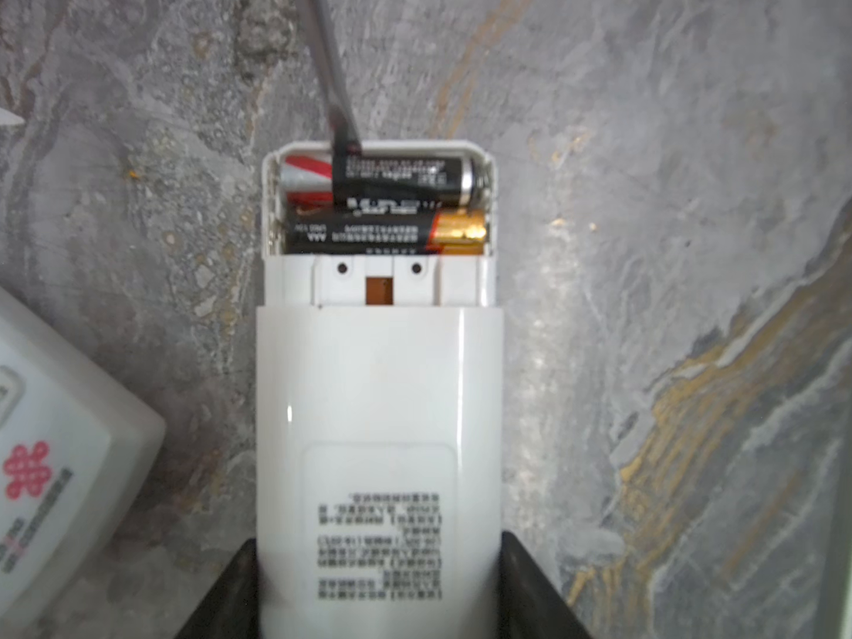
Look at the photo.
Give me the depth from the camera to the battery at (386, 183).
It's roughly 8.4 centimeters from the lens.
